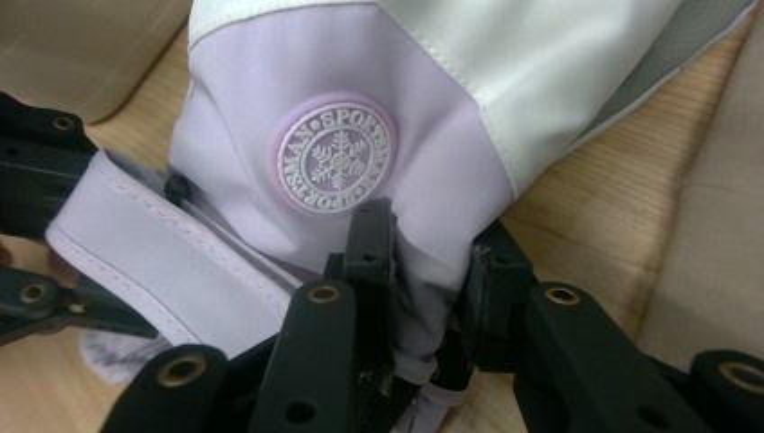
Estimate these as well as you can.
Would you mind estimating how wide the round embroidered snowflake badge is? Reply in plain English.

The round embroidered snowflake badge: about 0.026m.

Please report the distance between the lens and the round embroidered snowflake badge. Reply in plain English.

The round embroidered snowflake badge sits about 0.083m away.

